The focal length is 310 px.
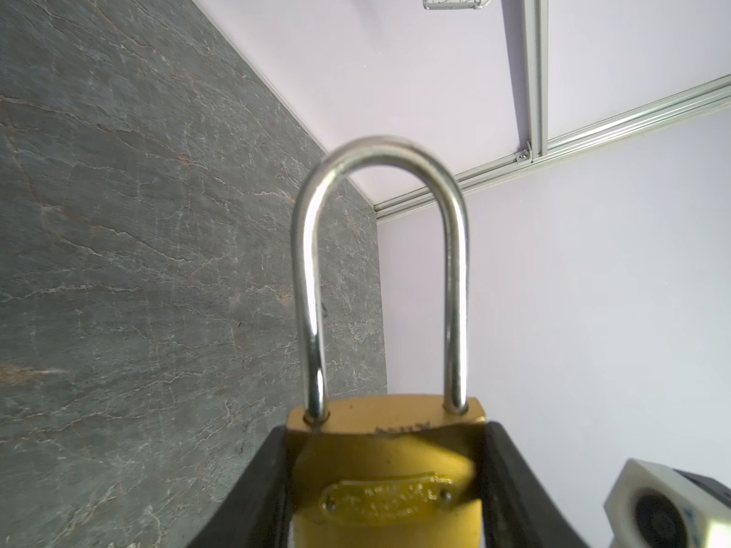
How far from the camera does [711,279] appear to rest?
48.3cm

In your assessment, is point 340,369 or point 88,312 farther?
point 340,369

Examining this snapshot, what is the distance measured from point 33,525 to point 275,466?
21.8cm

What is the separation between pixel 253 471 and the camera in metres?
0.075

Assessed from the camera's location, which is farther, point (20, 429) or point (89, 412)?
point (89, 412)

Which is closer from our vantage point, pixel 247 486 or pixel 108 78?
pixel 247 486

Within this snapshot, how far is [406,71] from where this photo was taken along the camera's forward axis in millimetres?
505

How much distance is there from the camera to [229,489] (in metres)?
0.289

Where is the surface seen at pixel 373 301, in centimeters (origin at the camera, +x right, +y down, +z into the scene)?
(2.0, 5.4, 65.8)

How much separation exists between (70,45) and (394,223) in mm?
611

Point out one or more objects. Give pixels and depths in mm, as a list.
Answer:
- brass padlock [386,473]: 76 mm

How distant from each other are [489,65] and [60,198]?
576 mm

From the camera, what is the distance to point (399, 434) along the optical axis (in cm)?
7.6

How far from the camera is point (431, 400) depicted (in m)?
0.091

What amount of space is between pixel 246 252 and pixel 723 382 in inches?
28.00

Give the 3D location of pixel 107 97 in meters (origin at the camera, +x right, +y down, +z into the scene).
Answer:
(-0.218, -0.140, 0.269)

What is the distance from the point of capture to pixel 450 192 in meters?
0.074

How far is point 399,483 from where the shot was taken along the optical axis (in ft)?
0.251
